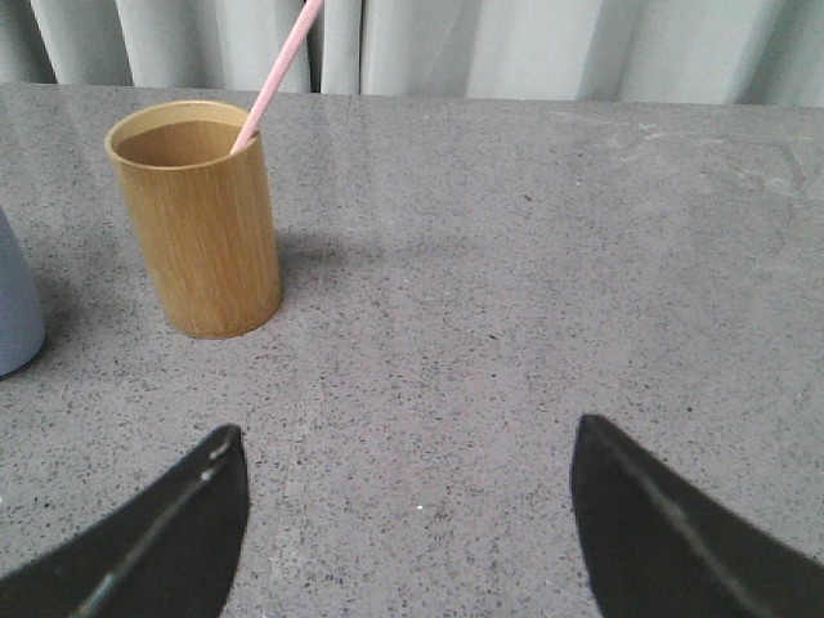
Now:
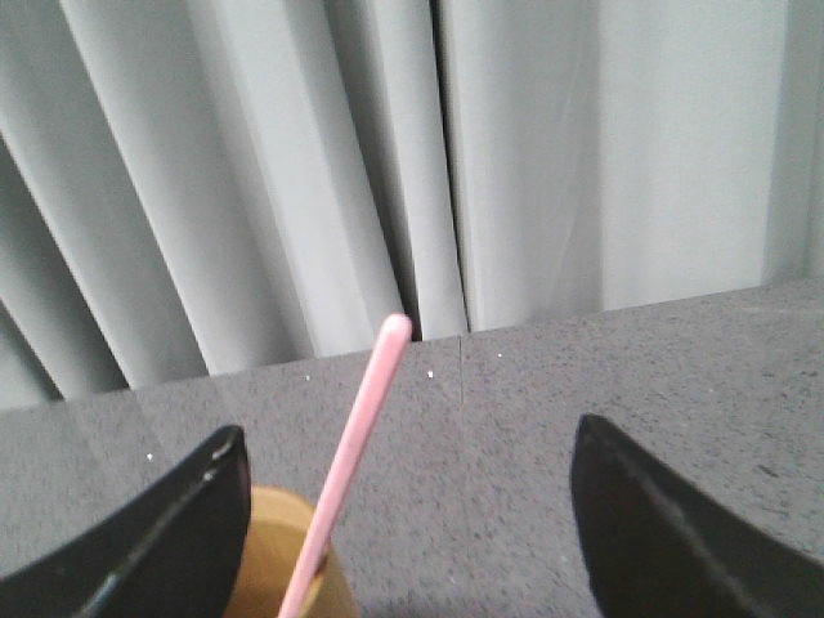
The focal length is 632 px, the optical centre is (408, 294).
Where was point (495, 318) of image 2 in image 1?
[380, 86]
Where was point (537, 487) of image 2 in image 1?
[385, 189]
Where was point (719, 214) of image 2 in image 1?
[558, 36]
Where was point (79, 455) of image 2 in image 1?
[22, 121]
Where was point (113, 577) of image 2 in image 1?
on the gripper
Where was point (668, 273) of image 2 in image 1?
[515, 78]
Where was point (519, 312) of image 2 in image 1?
[400, 85]
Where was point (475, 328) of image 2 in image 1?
[364, 92]
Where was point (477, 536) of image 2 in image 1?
[339, 208]
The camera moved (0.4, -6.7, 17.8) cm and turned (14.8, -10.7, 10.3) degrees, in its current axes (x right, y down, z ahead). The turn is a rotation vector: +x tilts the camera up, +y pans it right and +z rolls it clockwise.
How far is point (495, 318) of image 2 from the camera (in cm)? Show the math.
In image 1: (380, 86)
Lens distortion: small
With the camera's turn undone = (380, 86) rotated by (-14.8, 10.7, -10.3) degrees = (476, 253)
Shift in y = 253 - 318 = -65 px
Pixels from centre = 253 - 294 = -41 px
Depth = (focal length · move down - pixels from centre · move ahead) / shift = (632 · (-6.7) - (-41) · 17.8) / (-65) = (-4234.4 - (-729.8)) / (-65) = -3504.6 / (-65) = 53.9 cm
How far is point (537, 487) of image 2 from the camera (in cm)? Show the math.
In image 1: (385, 189)
Lens distortion: small
With the camera's turn undone = (385, 189) rotated by (-14.8, 10.7, -10.3) degrees = (500, 348)
Shift in y = 348 - 487 = -139 px
Pixels from centre = 348 - 294 = 54 px
Depth = (focal length · move down - pixels from centre · move ahead) / shift = (632 · (-6.7) - 54 · 17.8) / (-139) = (-4234.4 - 961.2) / (-139) = -5195.6 / (-139) = 37.4 cm
